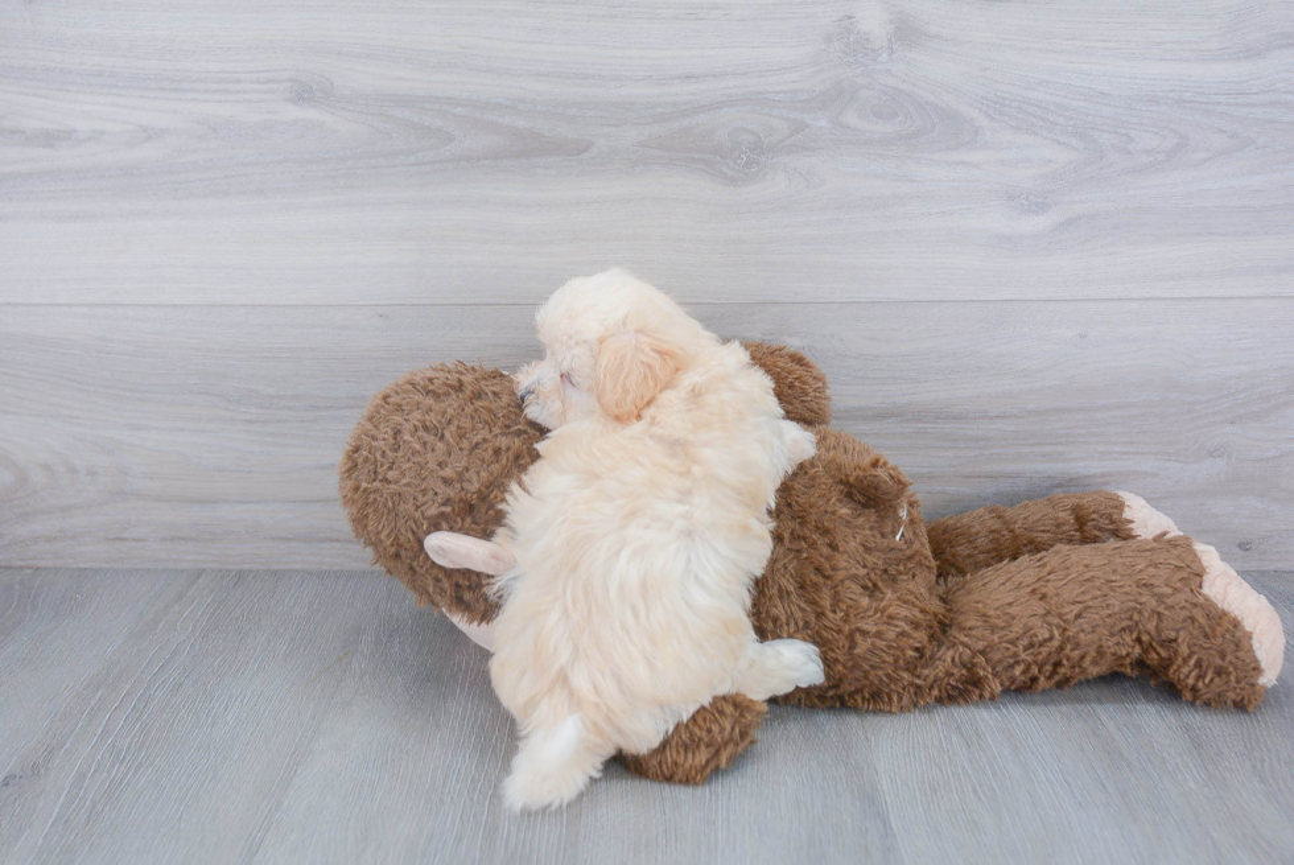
(1) Which object is longer along its longest side, the brown stuffed monkey or the puppy near (637, 536)?
A) the brown stuffed monkey
B) the puppy
Solution: A)
(2) Could you tell me whether the brown stuffed monkey would fit into a gap 3.7 inches wide?
A) No
B) Yes
Solution: A)
(3) 10 inches of clearance, enough for the puppy near (637, 536)?
A) Yes
B) No
Solution: A)
